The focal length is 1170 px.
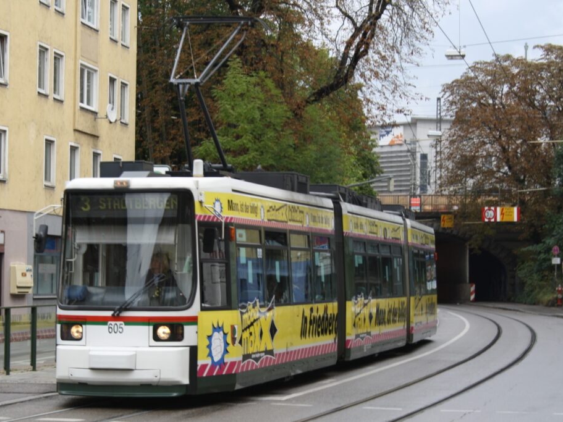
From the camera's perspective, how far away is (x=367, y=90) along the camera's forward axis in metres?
35.2

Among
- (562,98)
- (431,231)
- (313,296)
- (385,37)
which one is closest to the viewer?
(313,296)

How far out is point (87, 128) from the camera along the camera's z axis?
40.2m

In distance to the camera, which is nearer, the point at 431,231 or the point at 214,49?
the point at 431,231

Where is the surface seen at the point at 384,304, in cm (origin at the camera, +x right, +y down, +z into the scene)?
(190, 173, 2178)

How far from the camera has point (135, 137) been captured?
47.1 meters

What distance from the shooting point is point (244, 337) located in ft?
47.7

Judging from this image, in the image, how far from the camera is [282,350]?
15898 millimetres

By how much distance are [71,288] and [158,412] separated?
5.90ft

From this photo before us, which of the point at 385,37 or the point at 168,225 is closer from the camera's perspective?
the point at 168,225

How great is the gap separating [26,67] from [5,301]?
711 cm

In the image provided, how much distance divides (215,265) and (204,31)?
80.5 feet

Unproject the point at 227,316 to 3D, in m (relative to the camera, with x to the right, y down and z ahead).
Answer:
(-0.65, 1.26, 14.07)

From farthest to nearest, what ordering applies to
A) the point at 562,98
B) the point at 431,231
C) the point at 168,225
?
the point at 562,98
the point at 431,231
the point at 168,225

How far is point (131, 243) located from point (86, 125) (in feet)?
89.5

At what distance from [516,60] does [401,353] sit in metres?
46.1

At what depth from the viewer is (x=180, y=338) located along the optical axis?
13265mm

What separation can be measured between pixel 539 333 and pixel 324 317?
1612 centimetres

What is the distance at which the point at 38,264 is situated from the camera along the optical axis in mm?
36994

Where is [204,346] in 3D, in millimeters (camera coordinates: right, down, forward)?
(-888, 1556, 13491)

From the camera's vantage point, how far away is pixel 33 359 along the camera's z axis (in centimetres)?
1853

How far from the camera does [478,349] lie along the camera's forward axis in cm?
2522

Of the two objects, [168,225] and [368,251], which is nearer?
[168,225]
